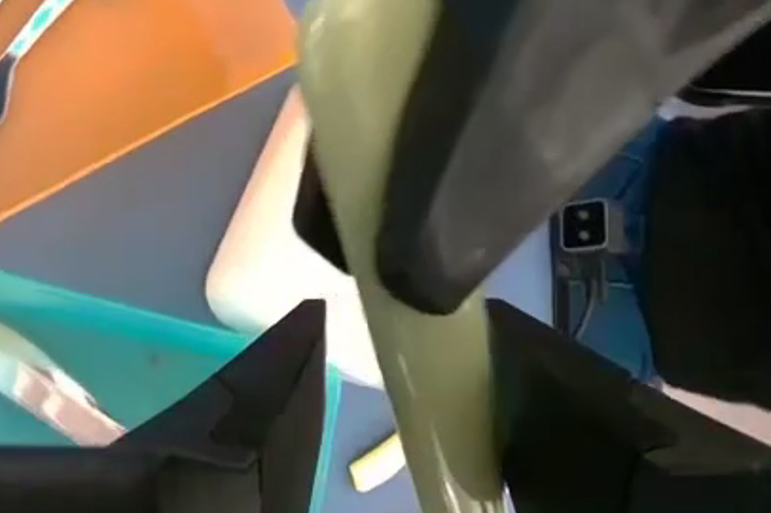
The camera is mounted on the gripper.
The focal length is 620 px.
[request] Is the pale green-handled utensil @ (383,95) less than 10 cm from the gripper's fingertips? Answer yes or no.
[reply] Yes
